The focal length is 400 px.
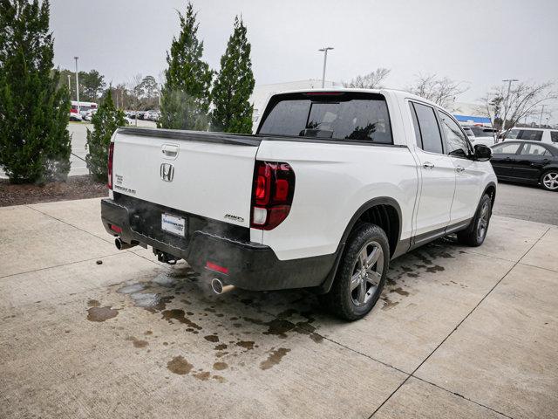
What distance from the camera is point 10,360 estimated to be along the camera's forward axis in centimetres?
245

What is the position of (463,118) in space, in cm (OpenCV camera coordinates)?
(2412, -1192, 5172)

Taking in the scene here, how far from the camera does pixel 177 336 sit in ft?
9.32

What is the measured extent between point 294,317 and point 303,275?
788 millimetres

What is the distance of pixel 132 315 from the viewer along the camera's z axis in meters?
3.12

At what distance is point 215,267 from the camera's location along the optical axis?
254 cm

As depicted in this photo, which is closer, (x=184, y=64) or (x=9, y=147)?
(x=9, y=147)

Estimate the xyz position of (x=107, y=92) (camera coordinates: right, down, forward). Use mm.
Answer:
(-3798, -2580, 8766)

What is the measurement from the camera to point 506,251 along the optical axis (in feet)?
18.6

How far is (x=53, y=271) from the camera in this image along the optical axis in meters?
3.86

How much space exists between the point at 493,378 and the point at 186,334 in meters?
2.11

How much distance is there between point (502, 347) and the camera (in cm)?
298

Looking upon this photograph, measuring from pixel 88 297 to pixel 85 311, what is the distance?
0.89 feet

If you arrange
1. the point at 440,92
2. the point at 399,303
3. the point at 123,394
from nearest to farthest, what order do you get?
the point at 123,394 < the point at 399,303 < the point at 440,92

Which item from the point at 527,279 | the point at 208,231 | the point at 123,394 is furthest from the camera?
the point at 527,279

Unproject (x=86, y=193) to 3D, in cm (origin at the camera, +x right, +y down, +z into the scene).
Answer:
(-380, -32, 781)

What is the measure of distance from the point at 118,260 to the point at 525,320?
4.01 m

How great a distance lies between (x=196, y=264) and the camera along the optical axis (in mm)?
2672

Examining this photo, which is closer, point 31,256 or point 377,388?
point 377,388

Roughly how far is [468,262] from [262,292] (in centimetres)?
293

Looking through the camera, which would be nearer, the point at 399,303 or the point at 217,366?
the point at 217,366

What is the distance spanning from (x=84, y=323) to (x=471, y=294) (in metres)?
3.54

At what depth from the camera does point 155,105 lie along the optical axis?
45.2 meters
